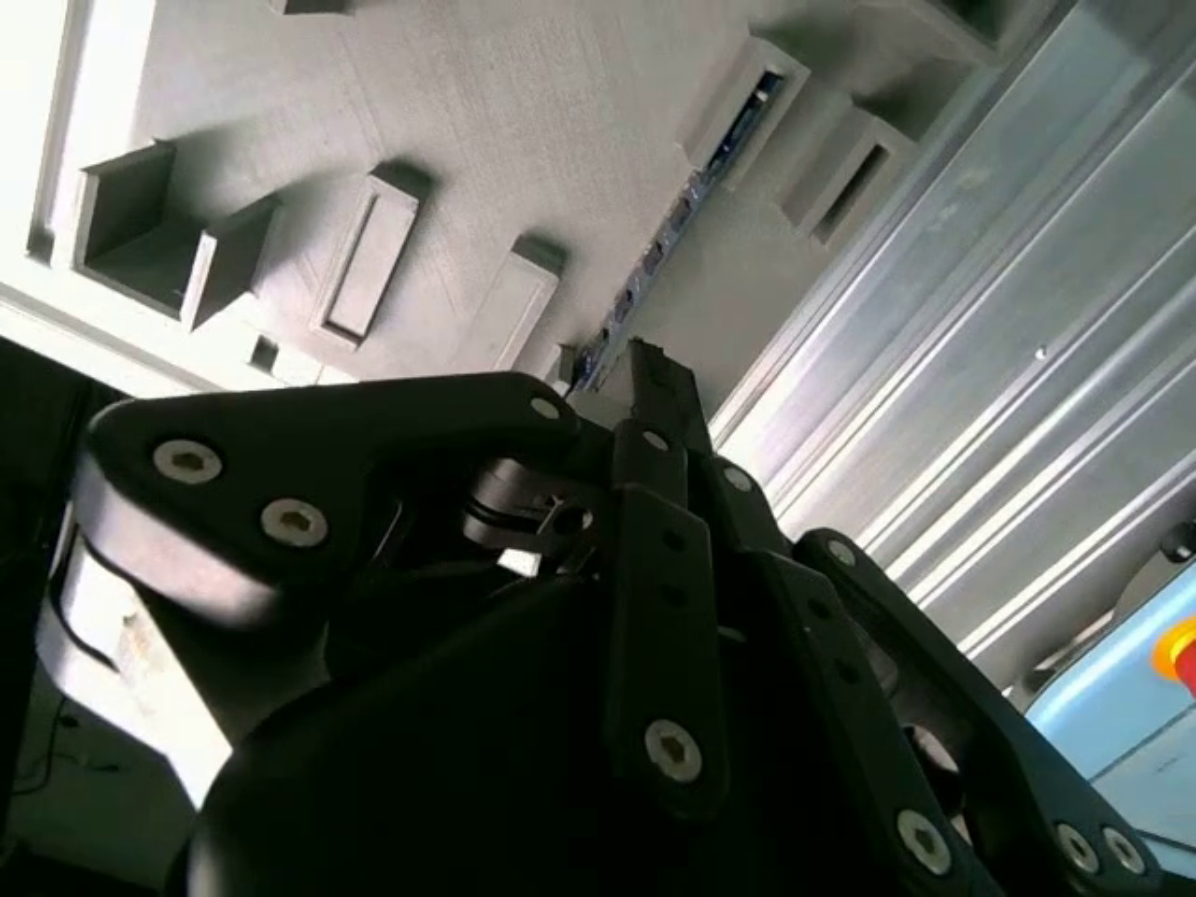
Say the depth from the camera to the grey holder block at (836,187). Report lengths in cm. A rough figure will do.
20 centimetres
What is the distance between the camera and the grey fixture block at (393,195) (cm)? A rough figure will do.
22 centimetres
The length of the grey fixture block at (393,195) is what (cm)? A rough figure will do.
6 centimetres
